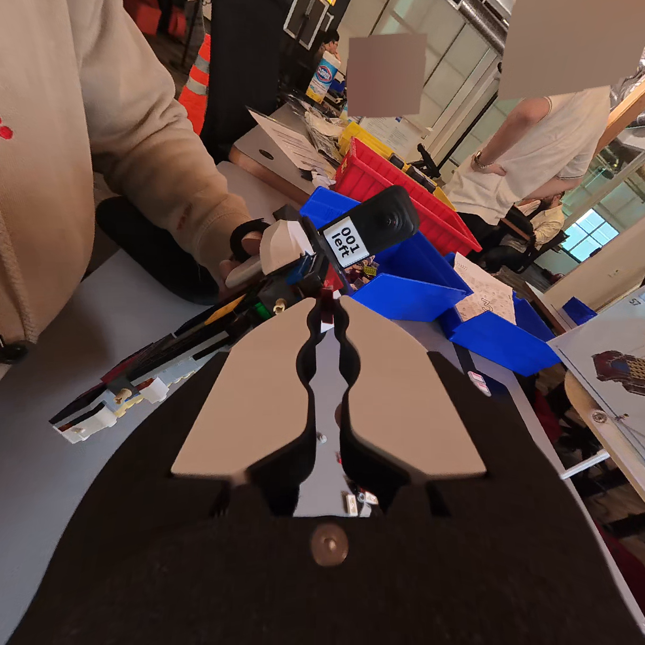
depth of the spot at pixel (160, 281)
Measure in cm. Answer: 34.5 cm
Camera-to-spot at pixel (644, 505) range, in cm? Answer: 214.9 cm
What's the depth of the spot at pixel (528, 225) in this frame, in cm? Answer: 307.3 cm
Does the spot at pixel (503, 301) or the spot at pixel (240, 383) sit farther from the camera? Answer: the spot at pixel (503, 301)
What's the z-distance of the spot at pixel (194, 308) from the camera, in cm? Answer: 34.7 cm
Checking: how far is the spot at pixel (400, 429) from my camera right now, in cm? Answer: 7.2 cm
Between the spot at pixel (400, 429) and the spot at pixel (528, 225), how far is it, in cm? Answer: 373.4 cm
